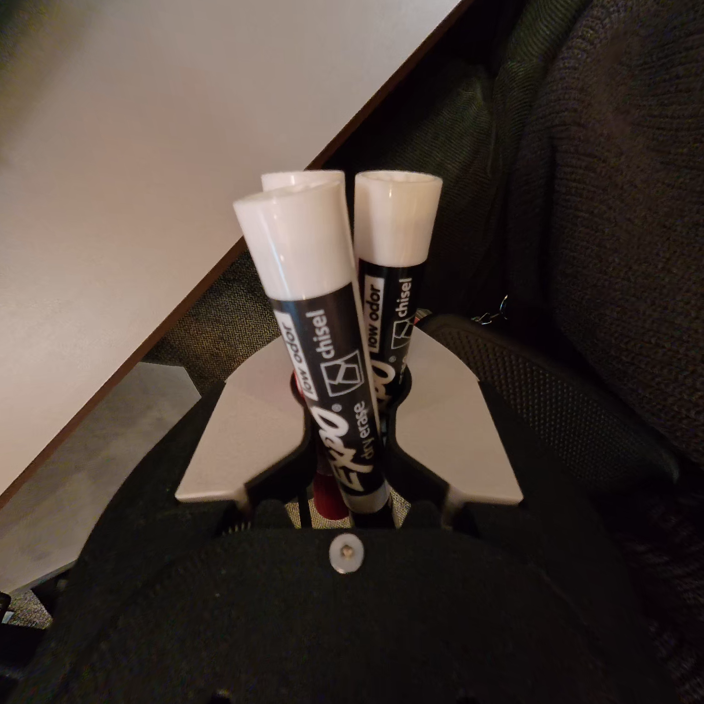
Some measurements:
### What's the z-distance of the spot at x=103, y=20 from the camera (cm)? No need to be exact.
It's about 11 cm away.

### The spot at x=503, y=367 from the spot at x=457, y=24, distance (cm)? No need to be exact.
Roughly 25 cm in a straight line.

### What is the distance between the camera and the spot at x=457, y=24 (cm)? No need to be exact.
Around 21 cm.

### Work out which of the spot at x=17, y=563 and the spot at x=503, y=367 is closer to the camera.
The spot at x=503, y=367 sits closer.

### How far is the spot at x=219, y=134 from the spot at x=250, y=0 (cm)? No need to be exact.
5 cm or so.

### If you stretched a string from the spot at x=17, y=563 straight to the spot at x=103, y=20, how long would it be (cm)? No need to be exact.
That's roughly 38 cm.

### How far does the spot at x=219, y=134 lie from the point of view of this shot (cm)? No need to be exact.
13 cm.

